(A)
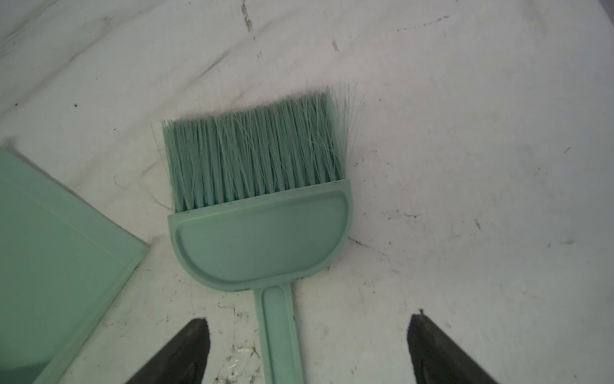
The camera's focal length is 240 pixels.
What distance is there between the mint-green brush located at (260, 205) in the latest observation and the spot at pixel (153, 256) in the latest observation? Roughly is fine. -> 8 cm
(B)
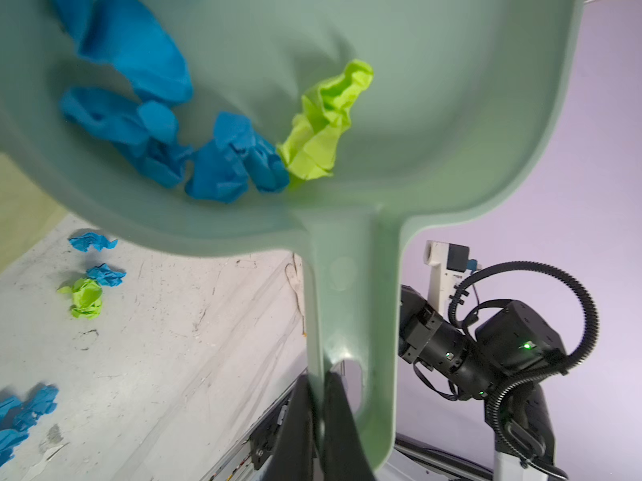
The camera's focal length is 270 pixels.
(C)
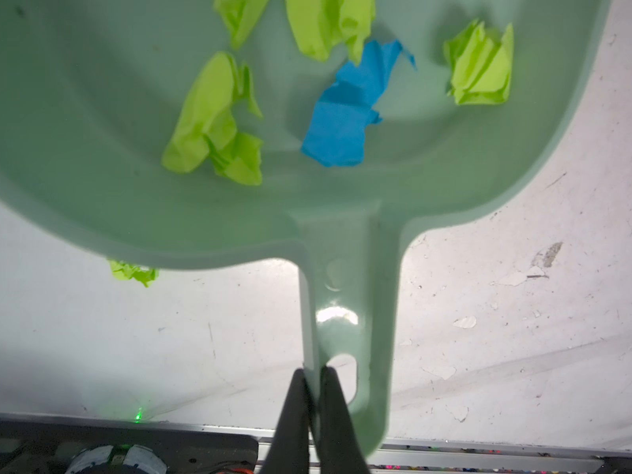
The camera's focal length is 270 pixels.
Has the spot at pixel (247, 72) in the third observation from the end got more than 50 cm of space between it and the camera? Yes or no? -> No
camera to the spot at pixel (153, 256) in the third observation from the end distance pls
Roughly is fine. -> The depth is 16 cm.
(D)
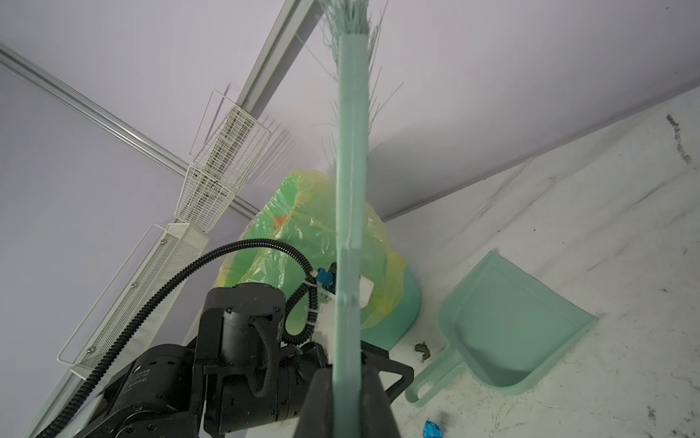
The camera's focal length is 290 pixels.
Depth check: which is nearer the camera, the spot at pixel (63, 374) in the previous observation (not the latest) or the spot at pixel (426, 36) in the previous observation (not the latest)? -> I'd say the spot at pixel (426, 36) in the previous observation (not the latest).
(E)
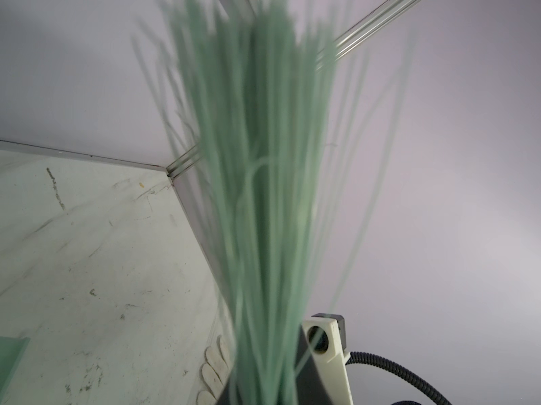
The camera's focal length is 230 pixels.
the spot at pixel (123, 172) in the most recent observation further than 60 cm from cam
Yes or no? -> No
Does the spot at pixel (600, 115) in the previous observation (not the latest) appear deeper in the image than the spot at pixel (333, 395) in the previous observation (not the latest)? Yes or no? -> Yes
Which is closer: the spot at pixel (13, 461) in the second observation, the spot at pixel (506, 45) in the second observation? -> That's the spot at pixel (506, 45) in the second observation.
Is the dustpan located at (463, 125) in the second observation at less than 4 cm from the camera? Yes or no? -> No
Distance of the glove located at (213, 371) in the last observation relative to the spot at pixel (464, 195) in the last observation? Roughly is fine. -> I'd say 64 cm.
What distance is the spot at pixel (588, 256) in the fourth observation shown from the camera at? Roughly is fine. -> I'd say 32 cm.
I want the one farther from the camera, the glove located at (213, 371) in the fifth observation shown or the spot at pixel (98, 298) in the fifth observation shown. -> The glove located at (213, 371) in the fifth observation shown is farther.
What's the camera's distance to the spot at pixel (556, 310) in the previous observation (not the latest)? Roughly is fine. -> Roughly 32 cm from the viewpoint.
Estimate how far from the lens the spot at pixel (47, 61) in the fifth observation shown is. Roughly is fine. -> The camera is 29 cm from the spot at pixel (47, 61) in the fifth observation shown.
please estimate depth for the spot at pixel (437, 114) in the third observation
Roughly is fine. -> 10 cm, roughly.
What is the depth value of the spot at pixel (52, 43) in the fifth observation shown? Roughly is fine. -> Roughly 27 cm from the viewpoint.
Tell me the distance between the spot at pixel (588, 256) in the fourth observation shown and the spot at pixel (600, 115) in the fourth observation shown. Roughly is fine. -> roughly 20 cm
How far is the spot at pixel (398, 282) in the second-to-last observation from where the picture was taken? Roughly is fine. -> Estimated at 43 cm.
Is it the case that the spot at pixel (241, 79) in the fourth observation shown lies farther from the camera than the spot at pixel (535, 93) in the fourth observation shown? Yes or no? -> Yes
